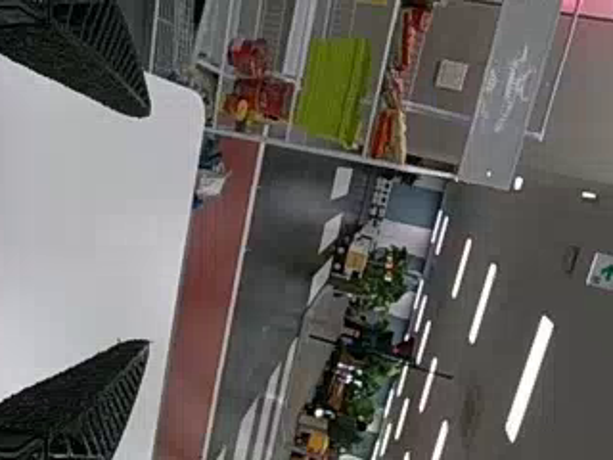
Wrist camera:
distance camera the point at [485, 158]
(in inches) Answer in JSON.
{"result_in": 60}
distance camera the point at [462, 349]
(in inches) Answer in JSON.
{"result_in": 267}
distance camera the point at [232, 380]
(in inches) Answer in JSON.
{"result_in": 152}
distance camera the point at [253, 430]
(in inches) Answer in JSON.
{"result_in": 199}
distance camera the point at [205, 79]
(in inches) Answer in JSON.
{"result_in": 68}
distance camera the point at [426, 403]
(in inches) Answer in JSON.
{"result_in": 314}
